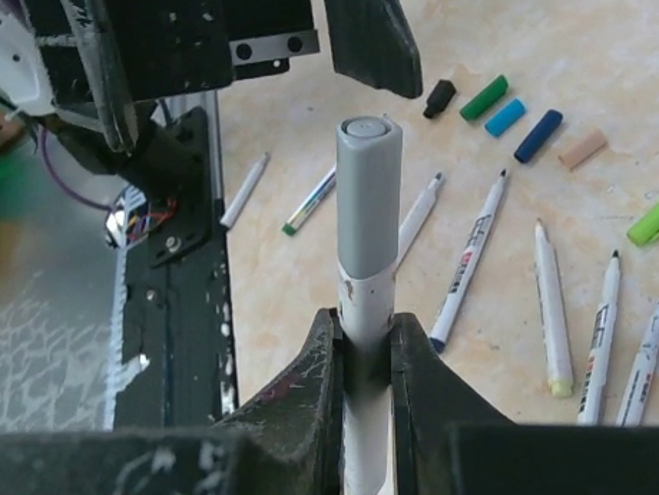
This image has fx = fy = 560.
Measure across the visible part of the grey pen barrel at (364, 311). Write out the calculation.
Actual size ≈ 1.1 cm
Edge pixels: (340, 311), (393, 311)
Apparent size = 393 − 340 = 53 px
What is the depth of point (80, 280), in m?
0.569
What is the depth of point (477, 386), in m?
0.327
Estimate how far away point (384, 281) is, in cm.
11.6
